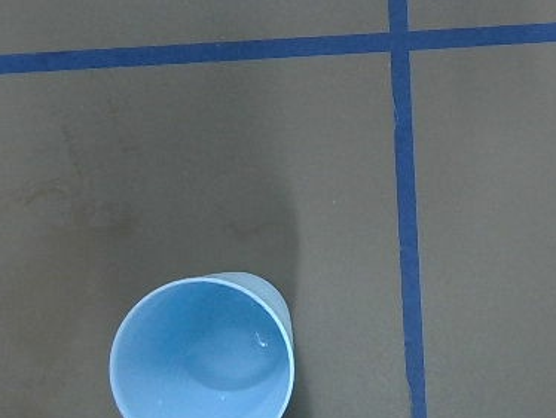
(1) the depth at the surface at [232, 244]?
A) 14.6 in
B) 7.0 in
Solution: A
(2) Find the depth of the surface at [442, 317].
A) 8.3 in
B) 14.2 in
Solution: B
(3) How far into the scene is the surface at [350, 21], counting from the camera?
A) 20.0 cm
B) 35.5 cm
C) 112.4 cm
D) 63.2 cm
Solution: B
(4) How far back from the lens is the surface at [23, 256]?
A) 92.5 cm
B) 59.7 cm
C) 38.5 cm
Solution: C
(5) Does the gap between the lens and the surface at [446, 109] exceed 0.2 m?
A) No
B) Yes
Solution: B
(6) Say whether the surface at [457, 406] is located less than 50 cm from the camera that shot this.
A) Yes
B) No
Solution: A
